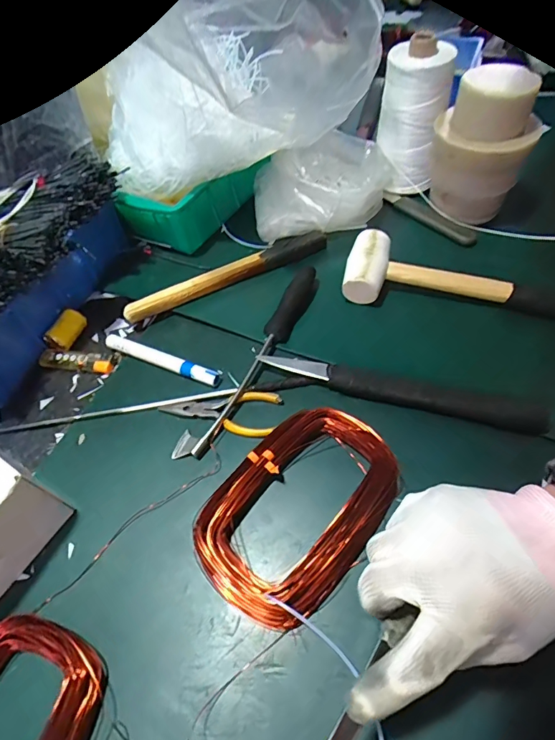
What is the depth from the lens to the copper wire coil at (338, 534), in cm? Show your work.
Opposite edges: (369, 427), (225, 600)
True size across the view ≈ 18.9 cm
Size in the image = √((369 - 225)² + (600 - 427)²) = 225 px
Focal length ≈ 430 px
Depth = focal length · true size / size in the image = 430 · 18.9 / 225 = 36.1 cm
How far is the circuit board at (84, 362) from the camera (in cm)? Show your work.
Opposite edges: (39, 359), (117, 365)
True size across the view ≈ 8.7 cm
Size in the image = √((117 - 39)² + (365 - 359)²) = 78 px
Depth = focal length · true size / size in the image = 430 · 8.7 / 78 = 48.0 cm
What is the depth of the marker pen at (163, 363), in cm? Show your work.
Opposite edges: (105, 339), (220, 382)
True size across the view ≈ 13.2 cm
Size in the image = √((220 - 105)² + (382 - 339)²) = 123 px
Depth = focal length · true size / size in the image = 430 · 13.2 / 123 = 46.1 cm
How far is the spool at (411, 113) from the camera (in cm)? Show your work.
Opposite edges: (425, 32), (402, 194)
True size across the view ≈ 20.3 cm
Size in the image = √((425 - 402)² + (194 - 32)²) = 164 px
Depth = focal length · true size / size in the image = 430 · 20.3 / 164 = 53.2 cm
